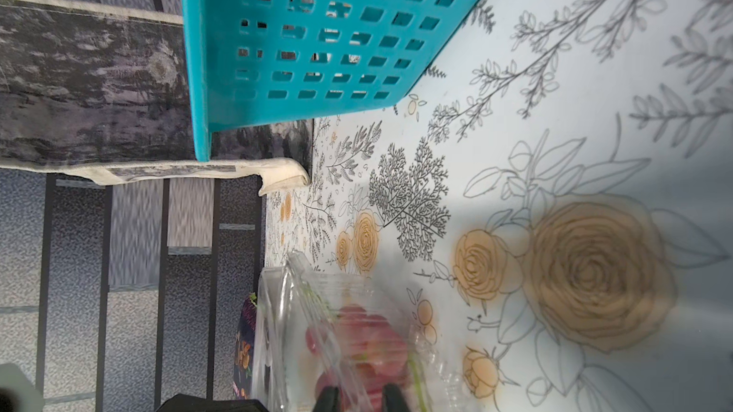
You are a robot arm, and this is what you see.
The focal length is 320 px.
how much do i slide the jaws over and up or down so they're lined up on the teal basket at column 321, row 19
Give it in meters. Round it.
Left 0.01 meters, up 0.10 meters.
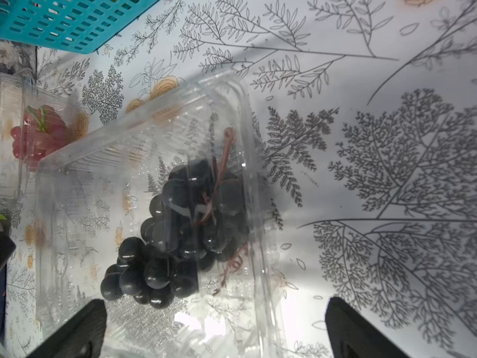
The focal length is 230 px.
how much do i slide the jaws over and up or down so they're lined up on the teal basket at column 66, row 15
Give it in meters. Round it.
Left 0.13 meters, up 0.12 meters.
